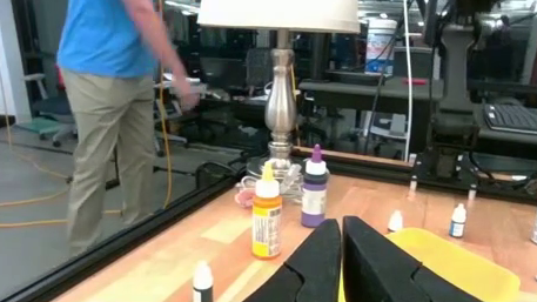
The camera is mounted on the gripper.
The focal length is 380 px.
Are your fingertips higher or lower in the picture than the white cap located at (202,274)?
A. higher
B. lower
A
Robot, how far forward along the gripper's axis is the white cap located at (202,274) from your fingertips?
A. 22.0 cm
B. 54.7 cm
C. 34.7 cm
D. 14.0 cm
A
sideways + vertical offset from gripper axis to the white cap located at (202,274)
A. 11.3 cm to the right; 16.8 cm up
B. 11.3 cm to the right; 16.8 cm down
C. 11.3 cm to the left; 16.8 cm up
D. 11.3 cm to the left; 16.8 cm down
D
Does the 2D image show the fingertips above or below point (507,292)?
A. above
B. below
A
